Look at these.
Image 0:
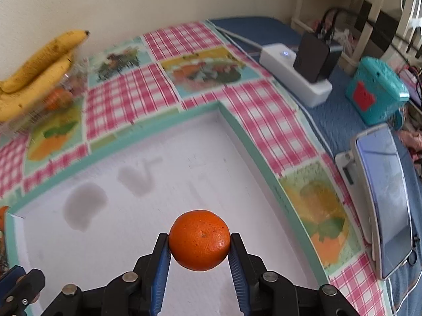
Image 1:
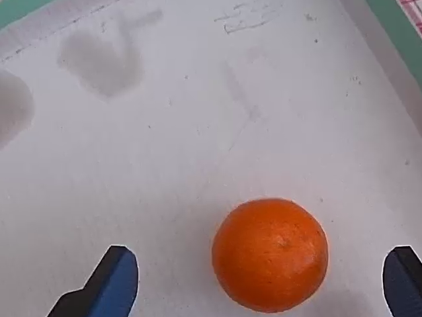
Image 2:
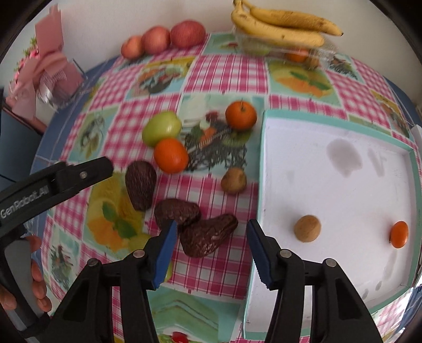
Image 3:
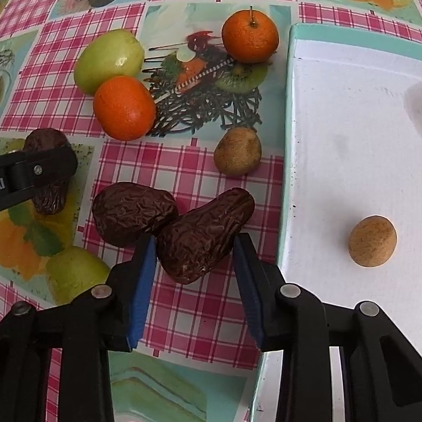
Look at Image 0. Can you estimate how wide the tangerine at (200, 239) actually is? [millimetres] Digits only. 34
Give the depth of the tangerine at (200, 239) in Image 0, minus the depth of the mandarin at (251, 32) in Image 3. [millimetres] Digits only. -38
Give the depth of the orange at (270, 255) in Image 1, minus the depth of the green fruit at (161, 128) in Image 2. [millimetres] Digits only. -53
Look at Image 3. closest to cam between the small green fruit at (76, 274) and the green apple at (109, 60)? small green fruit
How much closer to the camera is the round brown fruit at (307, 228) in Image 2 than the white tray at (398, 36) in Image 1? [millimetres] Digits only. 23
